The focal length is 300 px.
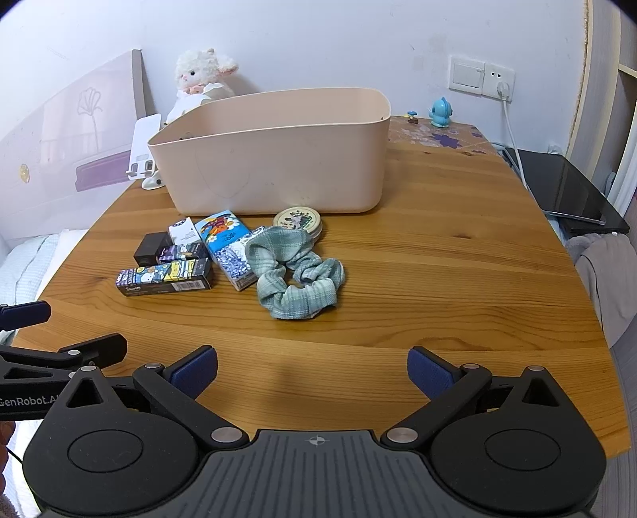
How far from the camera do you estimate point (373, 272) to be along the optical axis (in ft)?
0.931

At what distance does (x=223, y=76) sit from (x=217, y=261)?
521 millimetres

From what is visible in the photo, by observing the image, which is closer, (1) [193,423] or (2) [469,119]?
(1) [193,423]

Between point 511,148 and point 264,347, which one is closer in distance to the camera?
point 264,347

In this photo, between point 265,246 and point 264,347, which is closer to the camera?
point 264,347

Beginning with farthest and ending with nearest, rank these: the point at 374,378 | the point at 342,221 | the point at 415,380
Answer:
1. the point at 342,221
2. the point at 374,378
3. the point at 415,380

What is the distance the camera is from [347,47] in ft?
1.701

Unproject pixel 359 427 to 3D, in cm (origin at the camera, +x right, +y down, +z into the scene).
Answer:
(2.9, 10.2, 18.5)

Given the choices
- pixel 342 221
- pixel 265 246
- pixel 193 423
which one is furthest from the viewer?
pixel 342 221

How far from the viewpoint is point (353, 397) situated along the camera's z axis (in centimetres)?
20.2

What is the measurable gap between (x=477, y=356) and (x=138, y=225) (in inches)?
18.04

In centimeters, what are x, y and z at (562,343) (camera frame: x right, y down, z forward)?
(23.0, 6.0, 20.5)

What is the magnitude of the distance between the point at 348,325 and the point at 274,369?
7.1 cm

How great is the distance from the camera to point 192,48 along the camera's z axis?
53.0 centimetres

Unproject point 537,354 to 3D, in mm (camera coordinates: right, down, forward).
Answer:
(193, 66, 203)

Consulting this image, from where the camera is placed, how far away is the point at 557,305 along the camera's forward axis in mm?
234

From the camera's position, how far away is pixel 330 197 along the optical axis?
32.2 cm

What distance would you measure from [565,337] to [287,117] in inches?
18.90

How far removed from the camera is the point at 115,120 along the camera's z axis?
0.598 metres

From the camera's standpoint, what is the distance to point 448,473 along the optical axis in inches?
1.70

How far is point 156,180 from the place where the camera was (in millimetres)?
476

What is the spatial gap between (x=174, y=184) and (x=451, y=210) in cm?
35.0

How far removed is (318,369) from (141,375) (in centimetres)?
15.8
